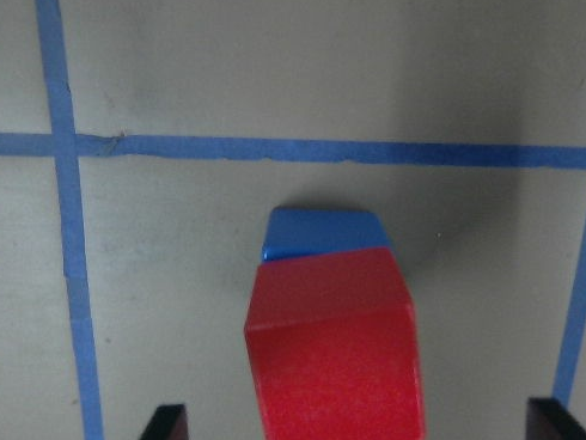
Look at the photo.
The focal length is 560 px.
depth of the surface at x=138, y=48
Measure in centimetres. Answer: Somewhere near 22.8 centimetres.
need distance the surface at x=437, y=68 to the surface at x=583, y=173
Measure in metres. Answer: Straight line: 0.082 metres.
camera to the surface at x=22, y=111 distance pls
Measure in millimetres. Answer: Its depth is about 238 millimetres.
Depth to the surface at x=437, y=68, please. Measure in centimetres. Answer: The depth is 22.8 centimetres.
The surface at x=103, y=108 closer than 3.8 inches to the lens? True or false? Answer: false
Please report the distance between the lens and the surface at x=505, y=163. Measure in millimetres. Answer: It's roughly 240 millimetres from the lens.
